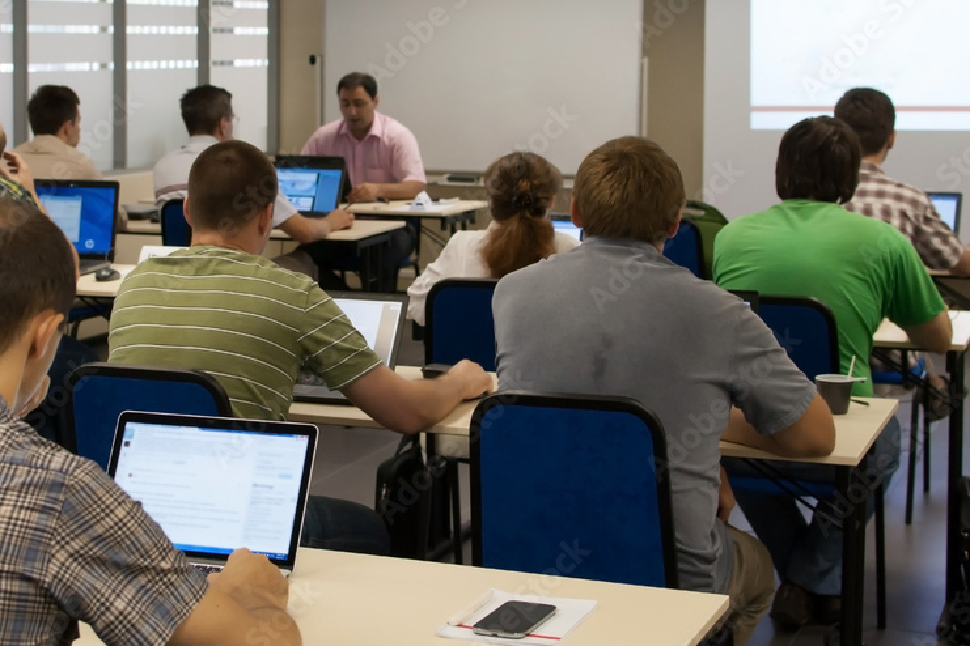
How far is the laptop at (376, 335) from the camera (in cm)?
334.6
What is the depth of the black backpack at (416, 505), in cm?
330.7
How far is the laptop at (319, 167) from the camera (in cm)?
705.9
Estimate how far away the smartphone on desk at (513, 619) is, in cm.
185.9
